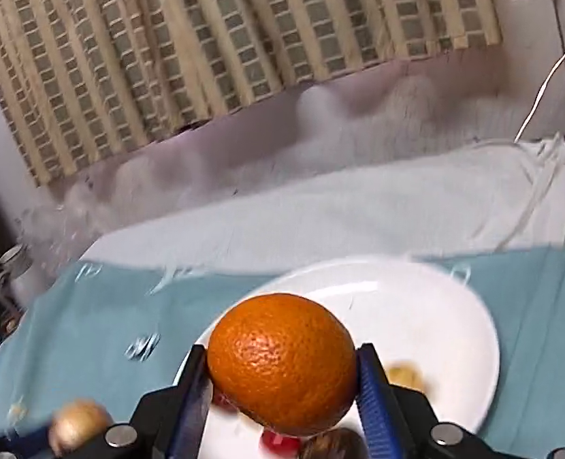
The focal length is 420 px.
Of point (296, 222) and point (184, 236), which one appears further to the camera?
point (184, 236)

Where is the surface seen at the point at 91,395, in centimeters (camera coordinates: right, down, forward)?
(-21.2, 18.0, 40.2)

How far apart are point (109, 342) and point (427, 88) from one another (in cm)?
91.6

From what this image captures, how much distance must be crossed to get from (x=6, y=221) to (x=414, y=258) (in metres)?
1.685

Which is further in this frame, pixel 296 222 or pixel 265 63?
pixel 265 63

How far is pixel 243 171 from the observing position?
121.1 cm

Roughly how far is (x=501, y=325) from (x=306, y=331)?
0.240m

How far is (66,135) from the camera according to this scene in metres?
1.153

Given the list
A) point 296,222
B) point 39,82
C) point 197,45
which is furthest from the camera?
point 39,82

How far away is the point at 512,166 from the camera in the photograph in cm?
48.5

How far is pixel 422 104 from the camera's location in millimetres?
1005

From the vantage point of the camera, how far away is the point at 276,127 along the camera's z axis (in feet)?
3.680

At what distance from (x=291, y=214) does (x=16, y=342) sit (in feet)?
1.551

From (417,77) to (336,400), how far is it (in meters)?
1.023

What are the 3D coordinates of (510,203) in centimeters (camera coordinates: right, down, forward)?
(25.0, -3.1, 41.2)

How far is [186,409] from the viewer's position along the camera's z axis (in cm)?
9.0

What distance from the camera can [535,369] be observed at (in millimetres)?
234

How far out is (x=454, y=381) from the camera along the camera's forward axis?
264 millimetres

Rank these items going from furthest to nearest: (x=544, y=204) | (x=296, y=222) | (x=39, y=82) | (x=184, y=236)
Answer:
(x=39, y=82) > (x=184, y=236) > (x=296, y=222) > (x=544, y=204)

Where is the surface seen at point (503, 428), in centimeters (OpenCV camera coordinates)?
(13.8, 12.3, 21.4)

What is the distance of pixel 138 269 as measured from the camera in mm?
643

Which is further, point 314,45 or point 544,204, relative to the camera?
point 314,45

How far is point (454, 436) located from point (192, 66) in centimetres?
99.1
